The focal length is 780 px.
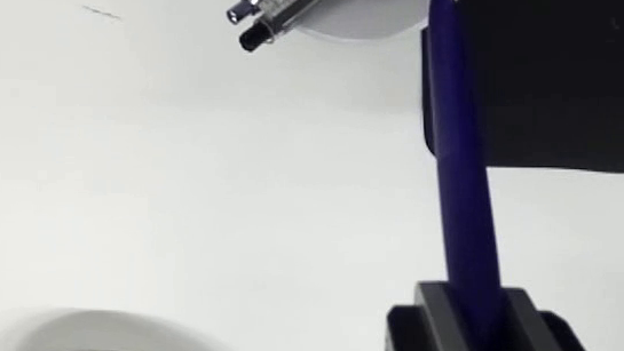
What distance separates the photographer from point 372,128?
0.41 metres

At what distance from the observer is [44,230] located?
499 mm

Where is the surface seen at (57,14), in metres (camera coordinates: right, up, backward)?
(-0.131, 0.082, -0.414)

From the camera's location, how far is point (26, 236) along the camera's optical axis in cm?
50.4

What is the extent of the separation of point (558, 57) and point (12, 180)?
0.32 m

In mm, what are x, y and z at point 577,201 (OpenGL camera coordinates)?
(139, -14, -409)

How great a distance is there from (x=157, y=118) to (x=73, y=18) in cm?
6.6

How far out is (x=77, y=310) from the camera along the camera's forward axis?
0.53 meters

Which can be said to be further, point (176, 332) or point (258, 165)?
point (176, 332)

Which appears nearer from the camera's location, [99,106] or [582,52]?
[582,52]

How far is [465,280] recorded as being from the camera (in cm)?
16.3

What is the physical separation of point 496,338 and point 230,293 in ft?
1.16

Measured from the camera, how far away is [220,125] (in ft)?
1.41

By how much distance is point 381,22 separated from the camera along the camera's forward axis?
11.21 inches

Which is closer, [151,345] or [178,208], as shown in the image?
[178,208]

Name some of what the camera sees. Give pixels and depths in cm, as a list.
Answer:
- blue pen [465, 176]: 18.0 cm

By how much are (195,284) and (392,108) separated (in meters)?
0.18

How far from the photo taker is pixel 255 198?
0.45 metres
